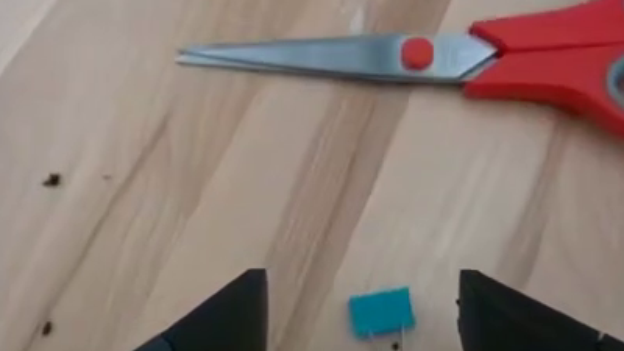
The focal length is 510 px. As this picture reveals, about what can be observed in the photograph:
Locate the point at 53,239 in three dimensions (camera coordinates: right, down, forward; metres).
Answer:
(-0.077, 0.019, 0.149)

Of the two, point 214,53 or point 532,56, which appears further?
point 214,53

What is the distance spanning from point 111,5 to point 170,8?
0.024 metres

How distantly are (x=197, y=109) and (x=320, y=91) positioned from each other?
40 millimetres

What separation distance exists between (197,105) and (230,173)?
0.028 metres

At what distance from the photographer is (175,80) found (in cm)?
16.9

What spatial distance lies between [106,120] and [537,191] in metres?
0.134

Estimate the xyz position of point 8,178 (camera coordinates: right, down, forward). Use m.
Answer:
(-0.097, 0.001, 0.161)

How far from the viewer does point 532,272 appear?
129 mm

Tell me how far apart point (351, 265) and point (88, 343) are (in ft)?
0.246

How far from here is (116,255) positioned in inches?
5.69

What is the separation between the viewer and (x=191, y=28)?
0.178 metres

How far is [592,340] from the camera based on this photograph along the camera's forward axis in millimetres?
71

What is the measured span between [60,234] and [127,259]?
2.4cm

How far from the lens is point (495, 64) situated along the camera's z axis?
0.149 meters

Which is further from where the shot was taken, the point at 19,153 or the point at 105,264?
the point at 19,153

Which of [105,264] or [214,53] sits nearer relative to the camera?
[105,264]

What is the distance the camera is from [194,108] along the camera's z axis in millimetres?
163

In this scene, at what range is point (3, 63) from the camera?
18.2 centimetres

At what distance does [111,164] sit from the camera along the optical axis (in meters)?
0.158

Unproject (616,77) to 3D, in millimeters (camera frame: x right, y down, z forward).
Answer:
(85, -27, 141)
